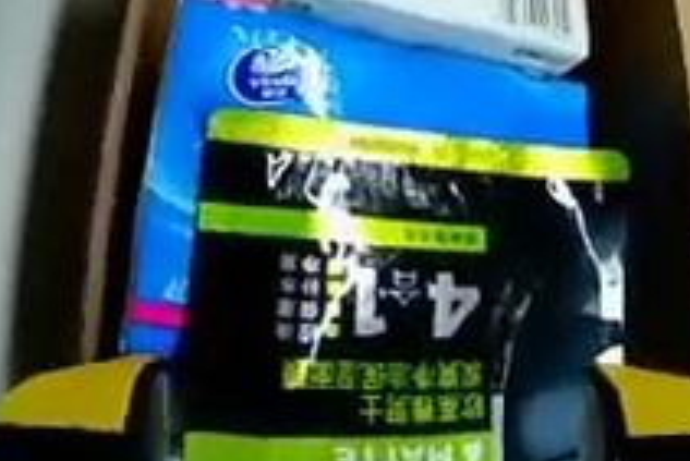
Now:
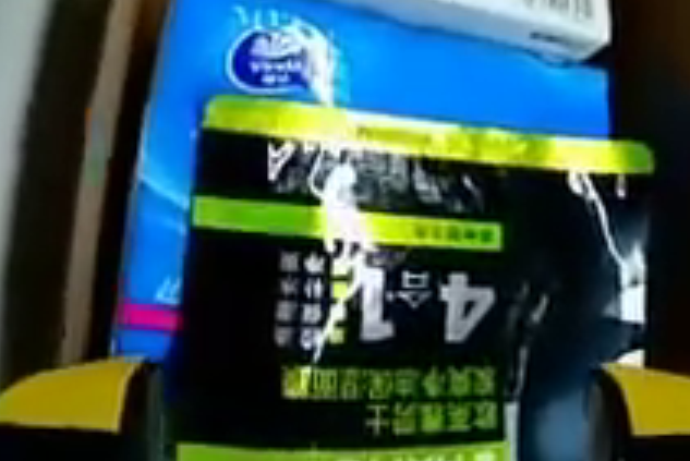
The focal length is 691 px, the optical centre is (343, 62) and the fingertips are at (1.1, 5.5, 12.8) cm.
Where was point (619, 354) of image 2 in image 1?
[599, 351]
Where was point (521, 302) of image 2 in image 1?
[505, 300]
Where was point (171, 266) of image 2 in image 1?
[178, 267]
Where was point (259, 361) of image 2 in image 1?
[262, 353]
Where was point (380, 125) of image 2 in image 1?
[371, 136]
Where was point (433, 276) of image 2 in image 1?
[421, 275]
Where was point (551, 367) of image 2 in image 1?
[534, 362]
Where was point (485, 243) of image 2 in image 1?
[470, 245]
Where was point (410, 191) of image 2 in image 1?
[399, 197]
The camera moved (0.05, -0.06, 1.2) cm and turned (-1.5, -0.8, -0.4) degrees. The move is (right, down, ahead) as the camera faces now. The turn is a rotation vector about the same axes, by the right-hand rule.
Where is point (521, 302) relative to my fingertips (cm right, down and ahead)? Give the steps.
Match in image 1: (505, 300)
Lens distortion: large, but it mostly cancels out here
Without the rotation = (505, 300) rotated by (1.5, 0.8, 0.4) degrees = (512, 282)
Parallax in y = 282 - 302 = -20 px
Pixels from centre = 282 - 62 = 220 px
Depth = (focal length · move down - pixels from centre · move ahead) / parallax = (691 · (-0.06) - 220 · 1.2) / (-20) = (-41.46 - 264) / (-20) = -305.46 / (-20) = 15.3 cm
Right of the camera ≈ 4.2 cm
Down from the camera ≈ 5.7 cm
From the fingertips = (right, down, depth) - fingertips = (4.2, 5.7, 15.3) - (1.1, 5.5, 12.8) = (3.1, 0.2, 2.5) cm
Between the fingers? no
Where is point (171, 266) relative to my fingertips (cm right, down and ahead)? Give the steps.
Match in image 1: (178, 267)
Lens distortion: large, but it mostly cancels out here
Without the rotation = (178, 267) rotated by (1.5, 0.8, 0.4) degrees = (188, 246)
Parallax in y = 246 - 266 = -20 px
Pixels from centre = 246 - 62 = 184 px
Depth = (focal length · move down - pixels from centre · move ahead) / parallax = (691 · (-0.06) - 184 · 1.2) / (-20) = (-41.46 - 220.8) / (-20) = -262.26 / (-20) = 13.1 cm
Right of the camera ≈ -3.4 cm
Down from the camera ≈ 4.1 cm
From the fingertips = (right, down, depth) - fingertips = (-3.4, 4.1, 13.1) - (1.1, 5.5, 12.8) = (-4.5, -1.4, 0.3) cm
Between the fingers? maybe
